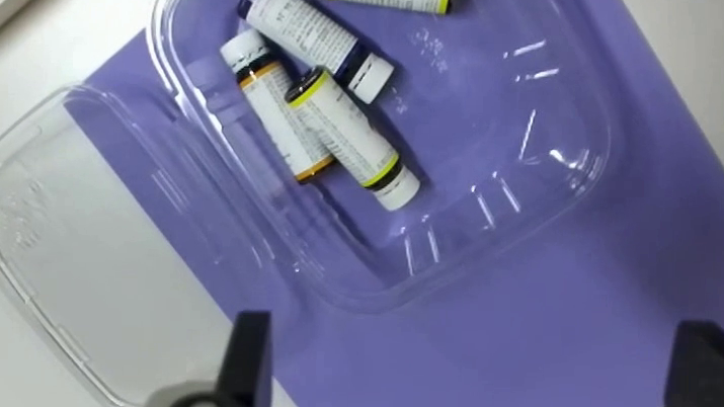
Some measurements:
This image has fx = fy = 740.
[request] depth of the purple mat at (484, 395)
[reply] 16.4 inches
